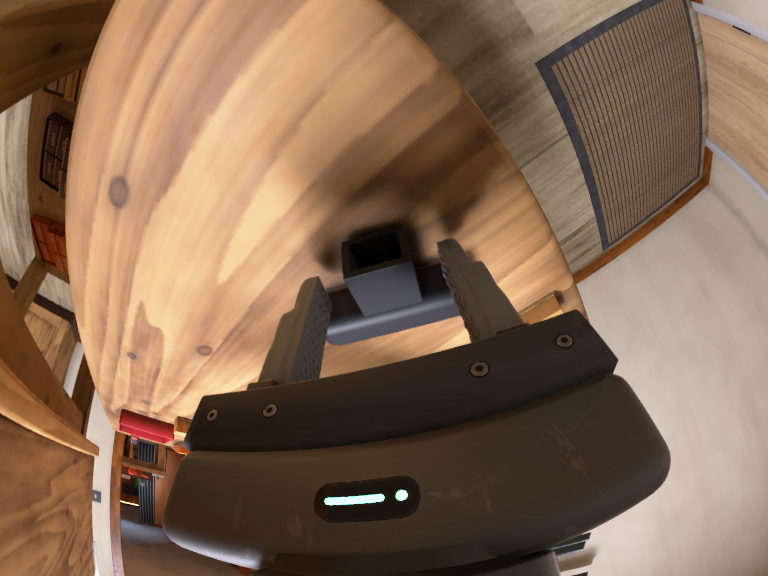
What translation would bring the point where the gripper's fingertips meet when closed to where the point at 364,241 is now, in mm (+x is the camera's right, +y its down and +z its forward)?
(-9, -17, -2)

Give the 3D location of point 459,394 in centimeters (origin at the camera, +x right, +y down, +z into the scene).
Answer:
(1.5, 2.1, 5.4)

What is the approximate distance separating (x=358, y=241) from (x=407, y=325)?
59 millimetres

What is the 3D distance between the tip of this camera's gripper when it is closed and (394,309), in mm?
24

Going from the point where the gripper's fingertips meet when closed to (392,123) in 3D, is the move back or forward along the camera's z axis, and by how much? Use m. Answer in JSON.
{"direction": "back", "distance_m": 0.045}

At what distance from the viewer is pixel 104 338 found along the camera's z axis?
19.5 centimetres

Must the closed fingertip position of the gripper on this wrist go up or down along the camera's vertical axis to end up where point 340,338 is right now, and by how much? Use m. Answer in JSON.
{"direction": "down", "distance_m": 0.038}

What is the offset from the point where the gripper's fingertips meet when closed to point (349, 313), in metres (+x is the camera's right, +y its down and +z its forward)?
(-0.019, 0.022, 0.016)

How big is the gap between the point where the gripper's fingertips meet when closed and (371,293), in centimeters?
1.2

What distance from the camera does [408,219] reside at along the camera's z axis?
15.1cm

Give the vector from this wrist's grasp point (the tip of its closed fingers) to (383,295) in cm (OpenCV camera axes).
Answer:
(0.1, 1.1, -0.2)

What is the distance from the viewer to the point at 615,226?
1232 millimetres

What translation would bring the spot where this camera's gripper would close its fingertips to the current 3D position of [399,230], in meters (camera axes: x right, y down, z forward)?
(0.009, -0.022, -0.005)

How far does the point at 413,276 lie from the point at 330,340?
71mm

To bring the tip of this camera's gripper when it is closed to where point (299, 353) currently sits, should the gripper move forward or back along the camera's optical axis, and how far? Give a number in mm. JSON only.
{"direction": "back", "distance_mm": 49}

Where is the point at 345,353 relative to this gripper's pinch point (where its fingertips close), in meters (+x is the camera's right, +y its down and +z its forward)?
(-0.034, 0.068, 0.108)

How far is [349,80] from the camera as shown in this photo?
9.1 centimetres

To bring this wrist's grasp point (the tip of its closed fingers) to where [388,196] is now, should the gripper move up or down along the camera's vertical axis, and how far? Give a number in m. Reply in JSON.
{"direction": "up", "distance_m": 0.038}

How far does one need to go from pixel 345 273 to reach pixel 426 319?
60mm

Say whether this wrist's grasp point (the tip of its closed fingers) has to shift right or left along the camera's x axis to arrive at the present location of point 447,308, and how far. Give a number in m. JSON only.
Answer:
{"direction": "right", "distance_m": 0.038}
